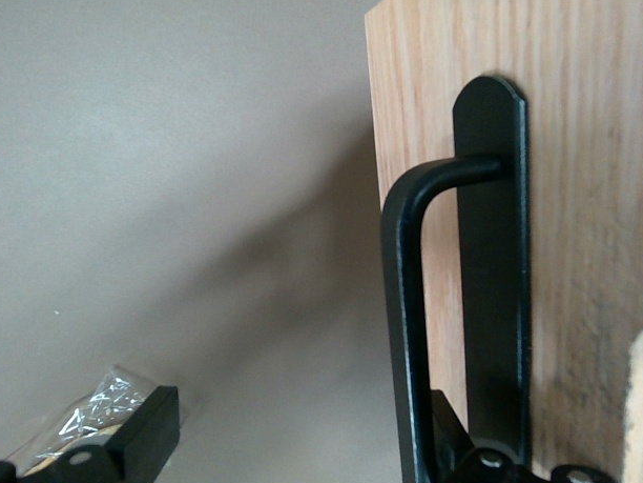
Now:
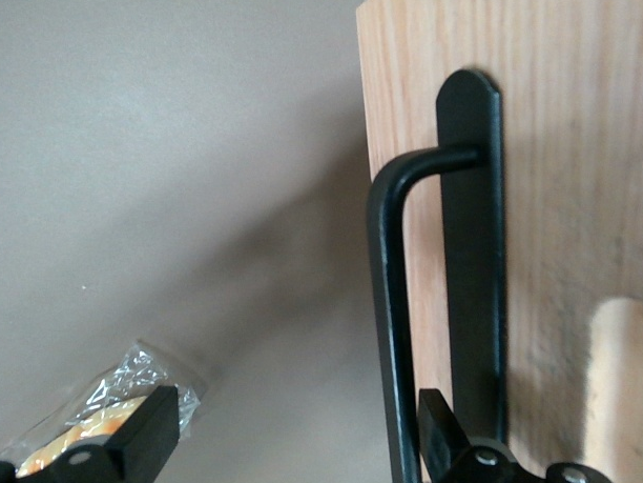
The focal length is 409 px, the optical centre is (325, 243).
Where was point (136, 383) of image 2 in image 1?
[113, 410]
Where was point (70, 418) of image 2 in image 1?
[42, 450]
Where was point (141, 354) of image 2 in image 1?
[117, 380]
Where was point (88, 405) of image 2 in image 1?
[61, 436]
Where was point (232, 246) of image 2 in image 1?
[213, 265]
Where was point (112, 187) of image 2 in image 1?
[84, 207]
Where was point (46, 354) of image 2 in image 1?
[16, 383]
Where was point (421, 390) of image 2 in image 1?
moved
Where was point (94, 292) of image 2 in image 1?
[66, 316]
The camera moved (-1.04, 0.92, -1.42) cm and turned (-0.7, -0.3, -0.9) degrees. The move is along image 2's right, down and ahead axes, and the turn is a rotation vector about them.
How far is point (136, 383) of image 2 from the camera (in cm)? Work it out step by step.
Same point in image 1: (113, 410)
Lens distortion: small
Without the rotation = (113, 410) rotated by (0.7, 0.3, 0.9) degrees = (114, 400)
Disparity in x = 114 - 136 = -22 px
Pixels from centre = 114 - 325 = -211 px
Depth = (focal length * move right - pixels from centre * move ahead) / disparity = (409 * (-1.04) - (-211) * (-1.42)) / (-22) = (-425.36 - 299.62) / (-22) = -724.98 / (-22) = 33.0 cm
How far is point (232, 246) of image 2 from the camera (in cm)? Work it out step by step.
Same point in image 1: (213, 265)
Lens distortion: small
Without the rotation = (213, 265) rotated by (0.7, 0.3, 0.9) degrees = (215, 258)
Disparity in x = 215 - 232 = -17 px
Pixels from centre = 215 - 325 = -110 px
Depth = (focal length * move right - pixels from centre * move ahead) / disparity = (409 * (-1.04) - (-110) * (-1.42)) / (-17) = (-425.36 - 156.2) / (-17) = -581.56 / (-17) = 34.2 cm
